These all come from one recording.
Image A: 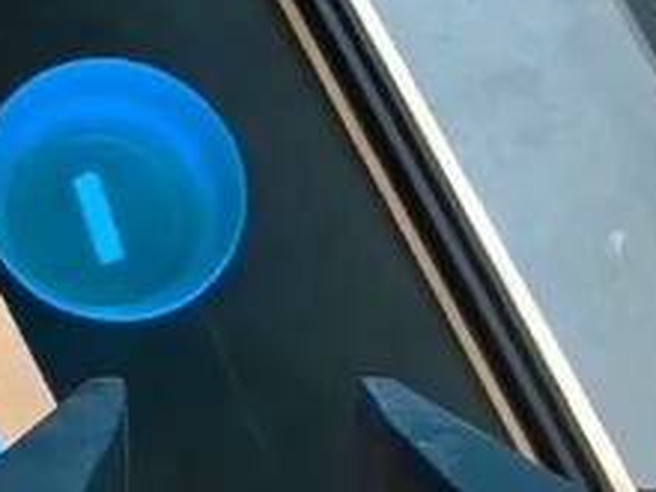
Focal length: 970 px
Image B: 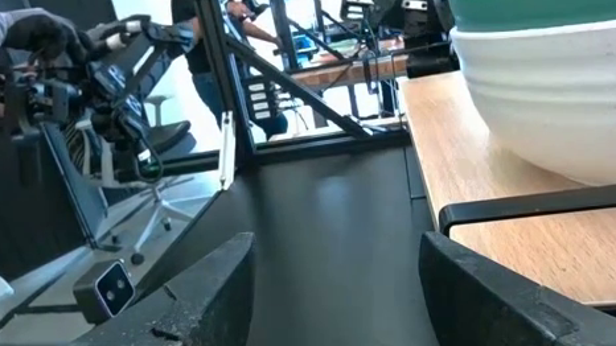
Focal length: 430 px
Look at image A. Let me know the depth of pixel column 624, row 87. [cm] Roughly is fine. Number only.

179

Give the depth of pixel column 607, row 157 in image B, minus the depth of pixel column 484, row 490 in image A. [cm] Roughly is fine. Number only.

9

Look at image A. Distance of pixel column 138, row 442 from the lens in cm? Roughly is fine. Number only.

44

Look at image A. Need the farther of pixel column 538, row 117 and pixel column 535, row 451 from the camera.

pixel column 538, row 117

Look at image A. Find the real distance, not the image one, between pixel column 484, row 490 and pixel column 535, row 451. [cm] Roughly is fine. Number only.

46

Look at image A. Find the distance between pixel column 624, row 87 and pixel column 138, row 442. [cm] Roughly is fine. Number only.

152

